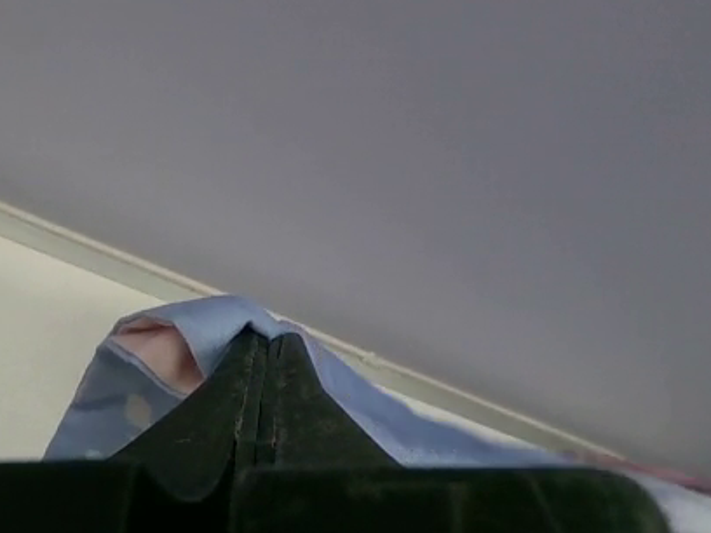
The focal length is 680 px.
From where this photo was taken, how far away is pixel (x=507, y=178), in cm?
I'd estimate 49.5 cm.
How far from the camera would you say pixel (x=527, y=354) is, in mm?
About 698 mm.
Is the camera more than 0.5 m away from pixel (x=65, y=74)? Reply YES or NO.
NO
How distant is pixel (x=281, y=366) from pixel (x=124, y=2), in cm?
They're about 34.2 cm apart.
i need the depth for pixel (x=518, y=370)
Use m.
Depth: 0.725 m.
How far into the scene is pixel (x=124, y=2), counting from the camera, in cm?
Close to 38.6 cm.
